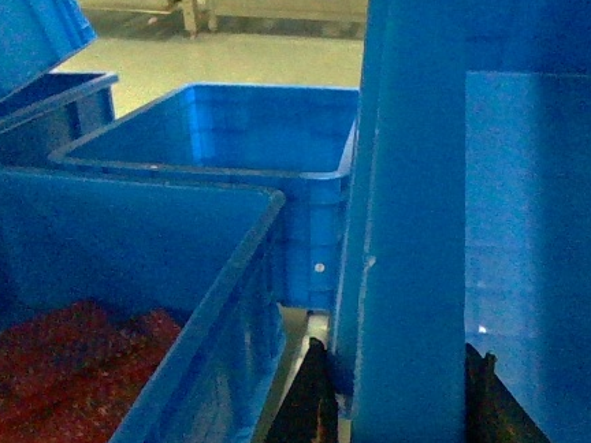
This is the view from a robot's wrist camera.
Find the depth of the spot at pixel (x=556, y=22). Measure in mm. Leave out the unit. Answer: 257
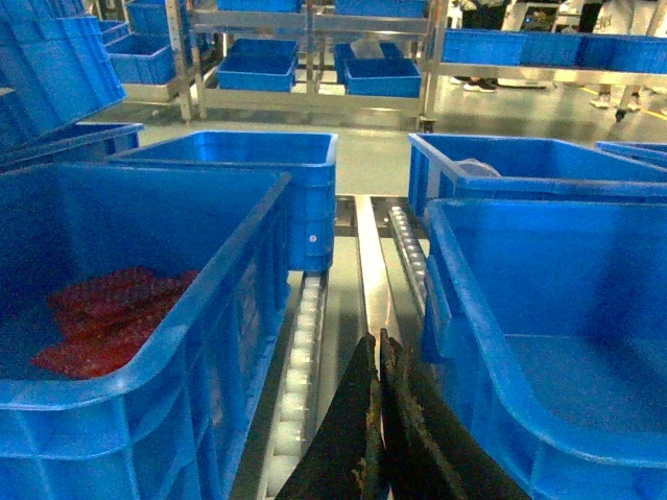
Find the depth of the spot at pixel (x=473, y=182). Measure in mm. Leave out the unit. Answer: 527
